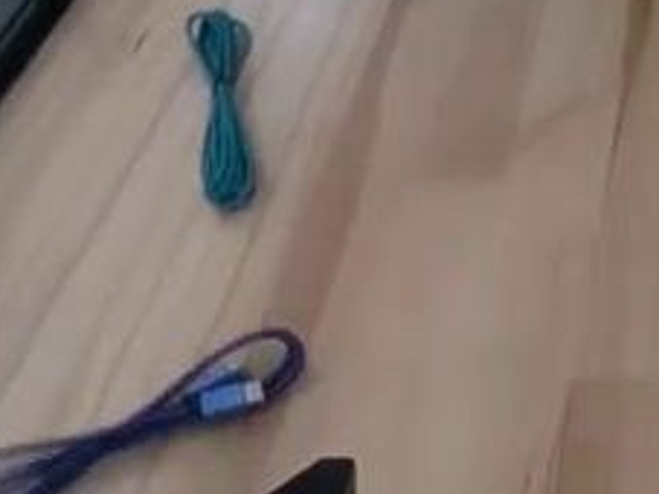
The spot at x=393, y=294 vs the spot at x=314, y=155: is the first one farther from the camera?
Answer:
no
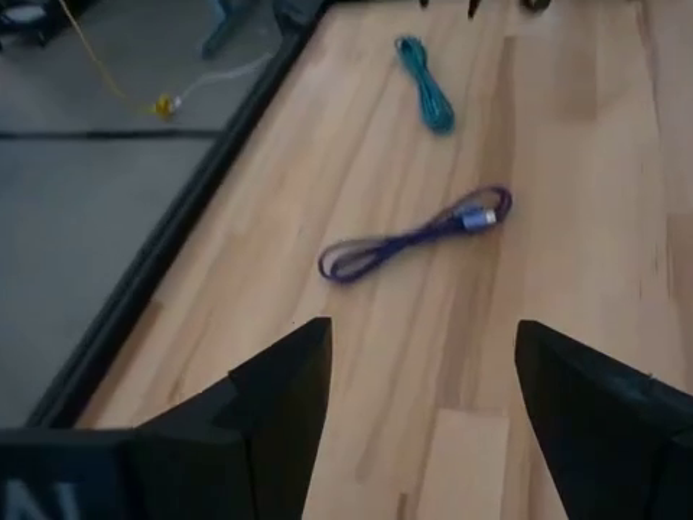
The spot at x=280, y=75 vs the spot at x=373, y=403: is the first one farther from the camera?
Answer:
yes
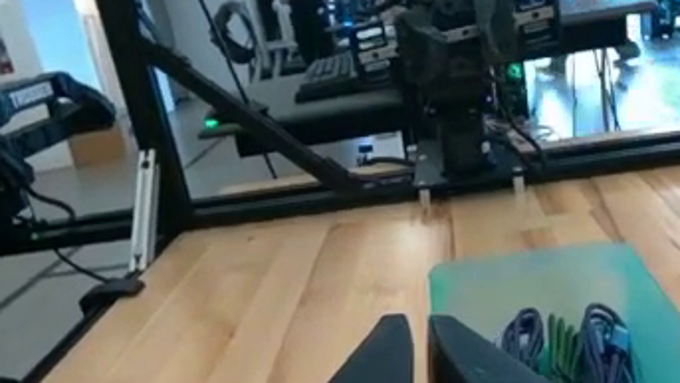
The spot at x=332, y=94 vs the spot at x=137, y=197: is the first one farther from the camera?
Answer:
yes
